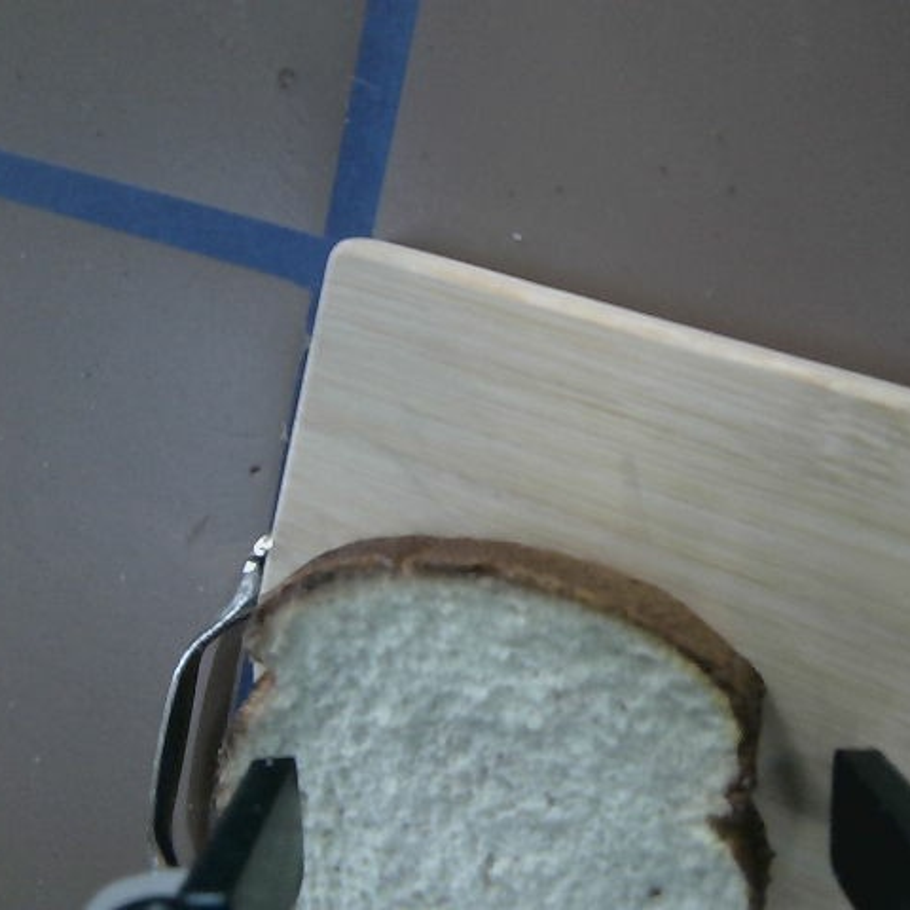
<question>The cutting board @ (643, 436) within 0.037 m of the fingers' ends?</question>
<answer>Nope</answer>
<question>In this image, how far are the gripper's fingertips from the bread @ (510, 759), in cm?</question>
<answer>1.3</answer>
